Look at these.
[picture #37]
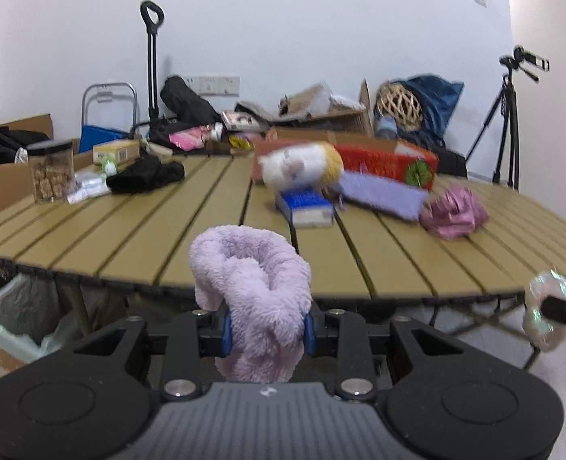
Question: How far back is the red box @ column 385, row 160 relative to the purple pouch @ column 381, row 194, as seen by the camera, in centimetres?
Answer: around 11.6 cm

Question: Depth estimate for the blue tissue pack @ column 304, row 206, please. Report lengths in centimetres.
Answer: around 34.7 cm

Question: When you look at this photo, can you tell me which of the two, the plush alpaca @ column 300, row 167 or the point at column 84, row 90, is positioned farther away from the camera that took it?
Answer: the point at column 84, row 90

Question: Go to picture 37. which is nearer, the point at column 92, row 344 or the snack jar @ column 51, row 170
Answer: the point at column 92, row 344

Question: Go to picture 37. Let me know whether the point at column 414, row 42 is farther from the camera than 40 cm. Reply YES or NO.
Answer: YES

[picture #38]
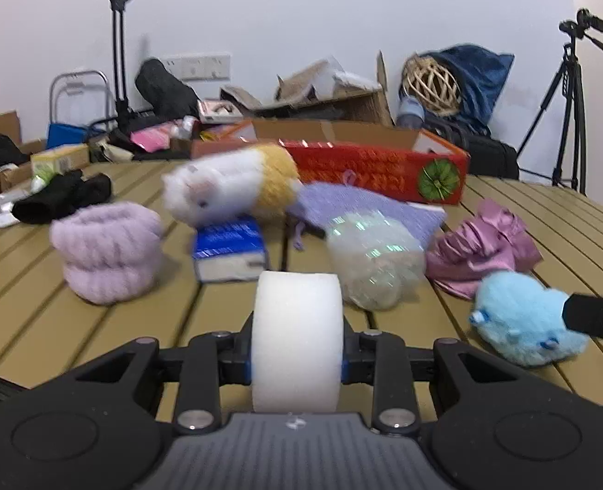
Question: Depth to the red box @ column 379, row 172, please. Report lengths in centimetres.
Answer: around 41.8 cm

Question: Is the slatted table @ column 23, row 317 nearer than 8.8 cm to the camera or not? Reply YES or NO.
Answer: NO

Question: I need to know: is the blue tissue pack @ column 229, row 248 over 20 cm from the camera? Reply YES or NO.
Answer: YES

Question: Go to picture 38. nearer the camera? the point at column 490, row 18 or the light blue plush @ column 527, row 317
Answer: the light blue plush @ column 527, row 317

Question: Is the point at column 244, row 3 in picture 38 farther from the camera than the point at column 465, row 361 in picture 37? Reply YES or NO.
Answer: YES

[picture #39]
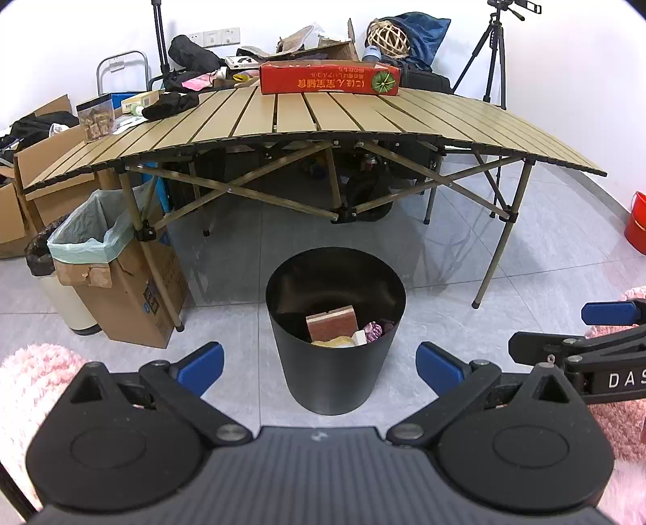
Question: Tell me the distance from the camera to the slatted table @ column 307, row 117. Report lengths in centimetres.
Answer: around 43.0 cm

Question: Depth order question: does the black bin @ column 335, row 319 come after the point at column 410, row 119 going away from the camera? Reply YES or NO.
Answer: YES

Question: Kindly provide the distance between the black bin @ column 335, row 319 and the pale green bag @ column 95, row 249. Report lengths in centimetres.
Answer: around 49.6 cm

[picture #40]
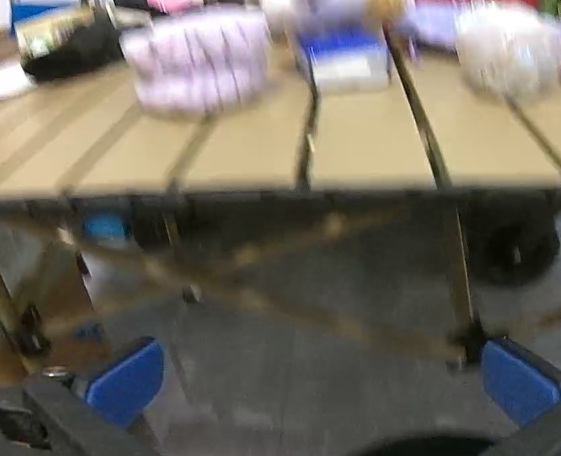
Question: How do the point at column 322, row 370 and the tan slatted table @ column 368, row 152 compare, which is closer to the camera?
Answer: the tan slatted table @ column 368, row 152

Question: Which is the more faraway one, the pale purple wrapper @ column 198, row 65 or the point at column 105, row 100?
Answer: the point at column 105, row 100

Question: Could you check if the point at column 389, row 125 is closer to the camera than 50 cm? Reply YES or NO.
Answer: YES

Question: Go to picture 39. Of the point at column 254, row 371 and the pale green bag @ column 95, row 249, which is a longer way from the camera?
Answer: the point at column 254, row 371

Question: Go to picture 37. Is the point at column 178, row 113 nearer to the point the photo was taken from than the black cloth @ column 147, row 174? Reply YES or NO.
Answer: NO

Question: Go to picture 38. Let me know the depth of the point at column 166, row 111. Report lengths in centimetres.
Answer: around 97.2 cm

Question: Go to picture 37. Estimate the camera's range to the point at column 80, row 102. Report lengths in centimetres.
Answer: around 112.3 cm

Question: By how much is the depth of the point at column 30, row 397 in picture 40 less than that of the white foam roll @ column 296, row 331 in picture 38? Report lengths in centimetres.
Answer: 2.2 cm

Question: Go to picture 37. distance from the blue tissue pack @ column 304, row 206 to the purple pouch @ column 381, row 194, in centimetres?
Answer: around 13.0 cm

